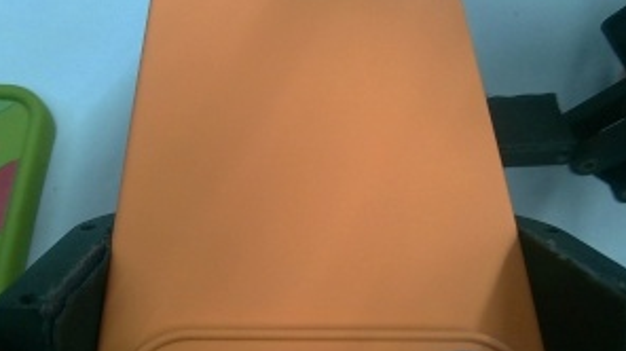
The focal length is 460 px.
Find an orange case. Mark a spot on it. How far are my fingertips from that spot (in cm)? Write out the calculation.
Where the fingertips would meet: pixel (309, 240), depth ~ 11.4 cm
Orange case: pixel (318, 269), depth ~ 7.3 cm
Ahead = object depth - fingertip depth = 7.3 - 11.4 = -4.1 cm
Right of the fingertips ~ -0.2 cm
Down from the fingertips ~ 0.2 cm
Straight-line distance = sqrt(ahead**2 + right**2 + down**2) = sqrt((-4.1)**2 + (-0.2)**2 + 0.2**2) = 4.1 cm
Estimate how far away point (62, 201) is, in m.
0.170
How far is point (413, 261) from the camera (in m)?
0.075
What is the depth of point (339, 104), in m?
0.085
